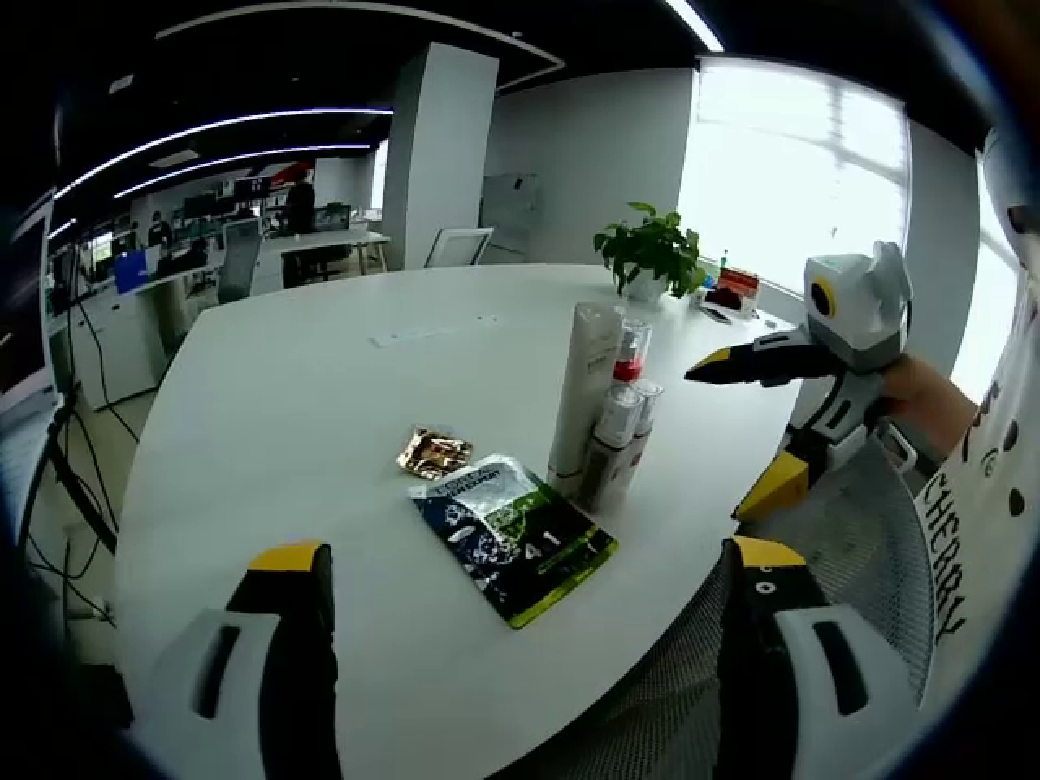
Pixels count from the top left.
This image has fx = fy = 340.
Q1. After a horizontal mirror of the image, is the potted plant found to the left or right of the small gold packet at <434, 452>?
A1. Left.

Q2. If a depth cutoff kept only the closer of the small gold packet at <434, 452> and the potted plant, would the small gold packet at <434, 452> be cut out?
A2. No.

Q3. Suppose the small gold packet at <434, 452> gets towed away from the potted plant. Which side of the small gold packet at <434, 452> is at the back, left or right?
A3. Right.

